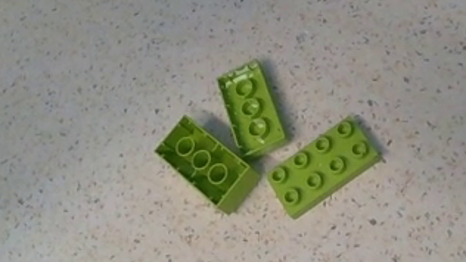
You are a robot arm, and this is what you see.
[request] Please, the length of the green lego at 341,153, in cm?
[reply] Measured end to end, the green lego at 341,153 is approximately 6.3 cm.
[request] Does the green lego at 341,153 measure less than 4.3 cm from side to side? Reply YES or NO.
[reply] YES.
